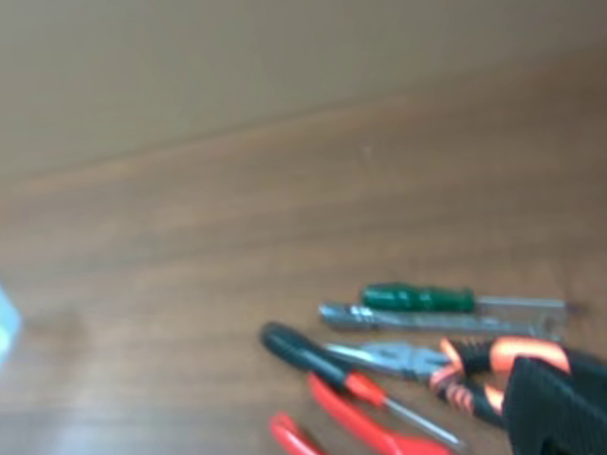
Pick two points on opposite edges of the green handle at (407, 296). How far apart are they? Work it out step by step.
Real size: about 7.0 cm
Edges: (361, 295), (472, 298)
Size in pixels = sqrt((472 - 361)^2 + (298 - 295)^2) = 111 px
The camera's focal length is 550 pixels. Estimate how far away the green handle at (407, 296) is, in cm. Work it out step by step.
Distance = focal length * real size / size in pixels = 550 * 7.0 / 111 = 34.7 cm
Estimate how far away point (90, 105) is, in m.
0.703
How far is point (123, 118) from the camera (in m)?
0.707
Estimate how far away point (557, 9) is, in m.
0.544
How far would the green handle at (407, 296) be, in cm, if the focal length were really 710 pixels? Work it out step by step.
Distance = focal length * real size / size in pixels = 710 * 7.0 / 111 = 44.8 cm
